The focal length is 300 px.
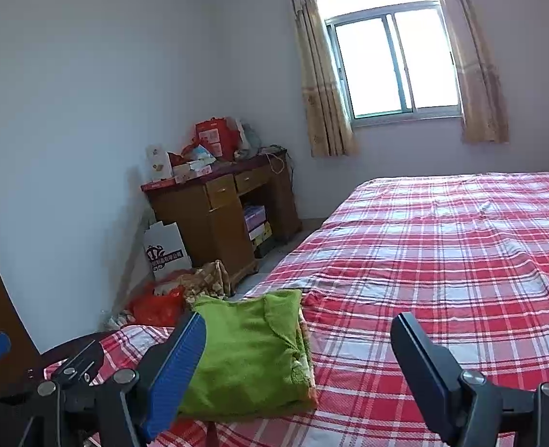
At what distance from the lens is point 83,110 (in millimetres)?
1489

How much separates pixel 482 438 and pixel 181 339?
0.11 m

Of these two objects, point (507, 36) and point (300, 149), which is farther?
point (300, 149)

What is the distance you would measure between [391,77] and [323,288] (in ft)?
6.96

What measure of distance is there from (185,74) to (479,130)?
2.35 m

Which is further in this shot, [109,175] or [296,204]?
[296,204]

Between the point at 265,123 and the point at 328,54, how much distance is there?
84.9 centimetres

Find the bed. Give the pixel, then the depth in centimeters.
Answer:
(487,270), 48.3 centimeters

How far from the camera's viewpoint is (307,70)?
2.15m

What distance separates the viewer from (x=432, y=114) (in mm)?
1942

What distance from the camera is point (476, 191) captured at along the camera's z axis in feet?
3.19

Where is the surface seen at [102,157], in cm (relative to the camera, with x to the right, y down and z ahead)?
(-110.2, -42.5, 163.6)

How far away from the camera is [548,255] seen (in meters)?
0.44

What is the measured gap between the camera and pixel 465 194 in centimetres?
95.6

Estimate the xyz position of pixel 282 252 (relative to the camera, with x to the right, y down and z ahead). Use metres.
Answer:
(0.061, 0.227, 2.292)

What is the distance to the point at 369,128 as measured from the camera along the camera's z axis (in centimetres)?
217.4

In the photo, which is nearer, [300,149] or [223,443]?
[223,443]

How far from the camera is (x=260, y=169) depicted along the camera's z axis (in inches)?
86.40
